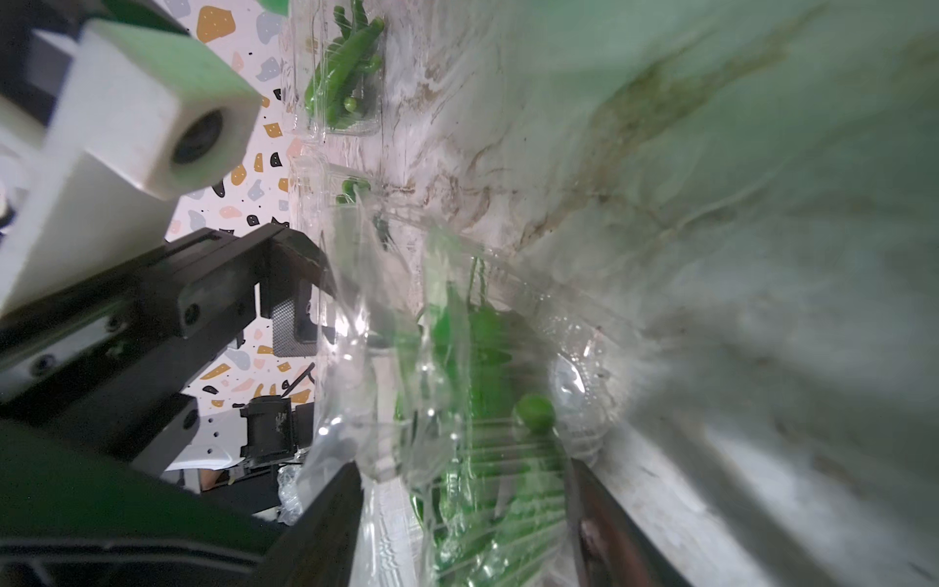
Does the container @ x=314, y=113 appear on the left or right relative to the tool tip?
left
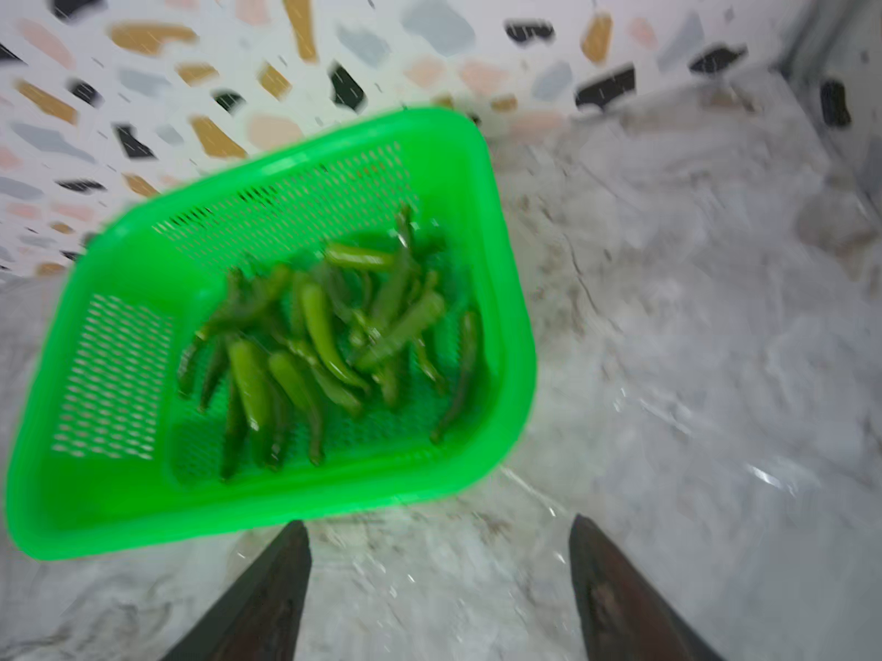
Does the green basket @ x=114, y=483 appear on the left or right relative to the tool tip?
left
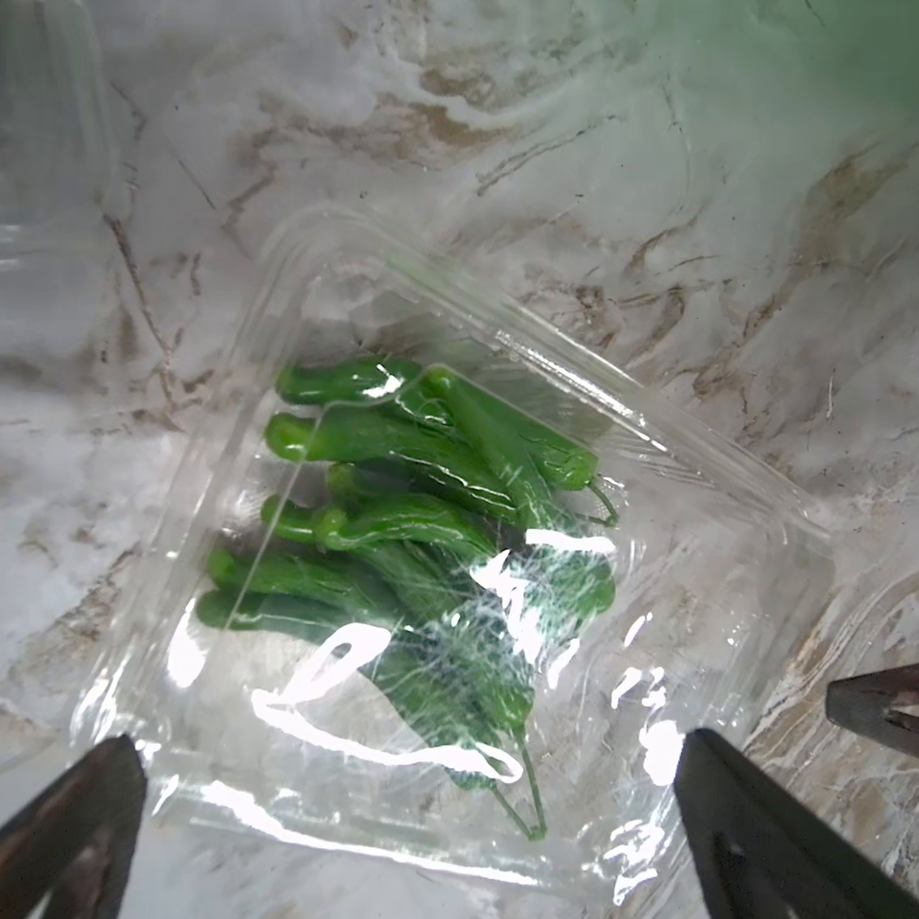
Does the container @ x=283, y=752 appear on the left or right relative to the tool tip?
left
